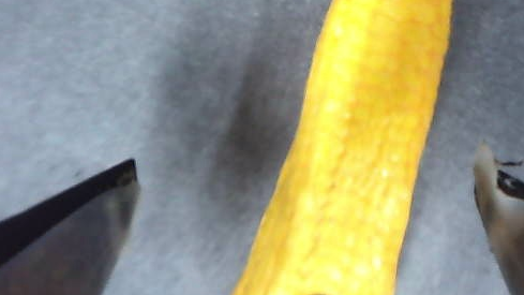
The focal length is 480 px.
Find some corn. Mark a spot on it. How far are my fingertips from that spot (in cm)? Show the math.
Where the fingertips would meet: at (311, 173), depth ~ 13.4 cm
Corn: at (378, 91), depth ~ 11.7 cm
Ahead = object depth - fingertip depth = 11.7 - 13.4 = -1.7 cm
Right of the fingertips ~ 1.6 cm
Down from the fingertips ~ -2.3 cm
Total distance = sqrt(ahead**2 + right**2 + down**2) = sqrt((-1.7)**2 + 1.6**2 + (-2.3)**2) = 3.3 cm
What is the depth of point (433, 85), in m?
0.125
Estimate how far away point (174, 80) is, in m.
0.151
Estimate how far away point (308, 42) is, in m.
0.151
